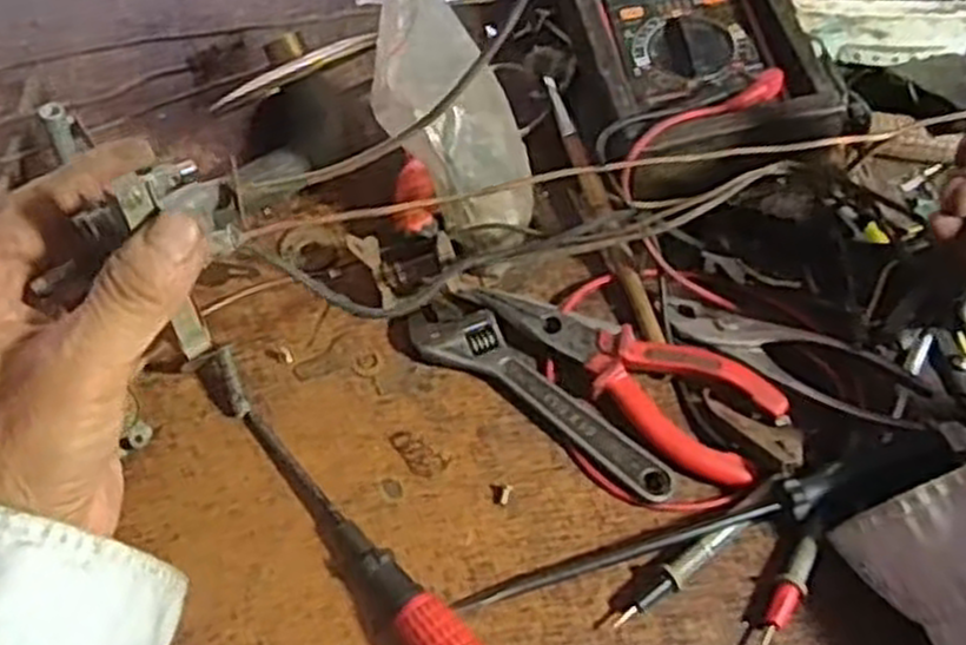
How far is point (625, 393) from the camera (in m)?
0.422
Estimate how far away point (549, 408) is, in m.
0.416
